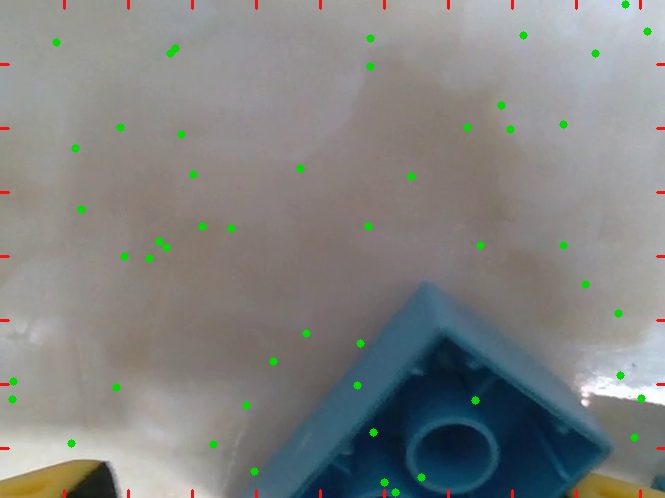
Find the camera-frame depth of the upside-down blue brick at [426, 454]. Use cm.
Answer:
8.0 cm
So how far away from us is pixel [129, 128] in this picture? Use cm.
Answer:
9.0 cm
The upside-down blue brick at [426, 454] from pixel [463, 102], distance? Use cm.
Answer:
5.3 cm
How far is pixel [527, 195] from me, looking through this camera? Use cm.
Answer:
9.1 cm
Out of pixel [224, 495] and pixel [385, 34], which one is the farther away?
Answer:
pixel [224, 495]
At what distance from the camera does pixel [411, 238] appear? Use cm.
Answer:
9.3 cm
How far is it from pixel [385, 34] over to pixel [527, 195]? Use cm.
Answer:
3.4 cm
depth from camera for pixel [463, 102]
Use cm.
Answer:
8.8 cm
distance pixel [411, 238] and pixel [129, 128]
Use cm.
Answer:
4.9 cm
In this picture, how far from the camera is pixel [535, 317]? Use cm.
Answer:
9.6 cm
